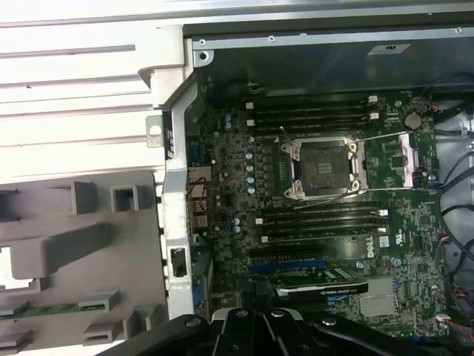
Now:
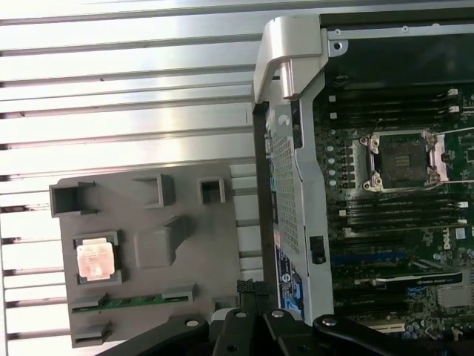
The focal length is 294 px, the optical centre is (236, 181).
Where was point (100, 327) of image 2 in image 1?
[18, 336]
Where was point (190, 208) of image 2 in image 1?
[110, 215]
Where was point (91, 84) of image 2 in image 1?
[17, 92]
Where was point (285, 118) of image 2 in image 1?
[157, 129]
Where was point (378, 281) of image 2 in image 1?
[282, 291]
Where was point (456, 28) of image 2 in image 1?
[324, 38]
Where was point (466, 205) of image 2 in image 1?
[385, 213]
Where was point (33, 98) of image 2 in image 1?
out of view
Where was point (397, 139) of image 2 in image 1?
[319, 146]
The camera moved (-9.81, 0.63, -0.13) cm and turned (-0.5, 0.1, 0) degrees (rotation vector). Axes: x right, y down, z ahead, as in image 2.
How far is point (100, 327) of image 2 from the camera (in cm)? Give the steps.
Same point in image 1: (18, 336)
Lens distortion: small
Corrected for the turn = (18, 336) rotated by (0.5, -0.1, 0) degrees = (18, 333)
Parallax in x = 18 - 100 = -82 px
Pixels from centre = 18 - 236 = -218 px
Depth = (focal length * move right - pixels from centre * move ahead) / parallax = (294 * (-9.81) - (-218) * (-0.13)) / (-82) = (-2884.14 - 28.34) / (-82) = -2912.48 / (-82) = 35.5 cm
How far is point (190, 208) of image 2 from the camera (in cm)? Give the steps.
Same point in image 1: (110, 215)
Lens distortion: small
Corrected for the turn = (110, 215) rotated by (0.5, -0.1, 0) degrees = (110, 212)
Parallax in x = 110 - 190 = -80 px
Pixels from centre = 110 - 236 = -126 px
Depth = (focal length * move right - pixels from centre * move ahead) / parallax = (294 * (-9.81) - (-126) * (-0.13)) / (-80) = (-2884.14 - 16.38) / (-80) = -2900.52 / (-80) = 36.3 cm
